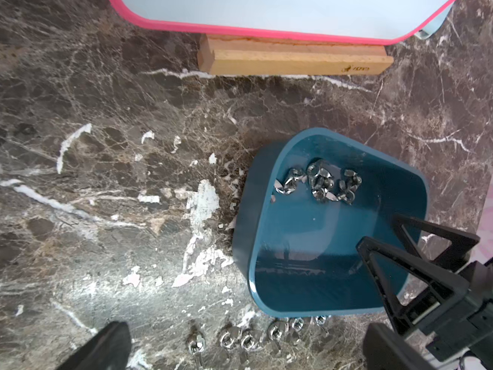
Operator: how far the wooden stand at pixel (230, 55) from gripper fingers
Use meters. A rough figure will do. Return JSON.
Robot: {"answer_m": 0.16}
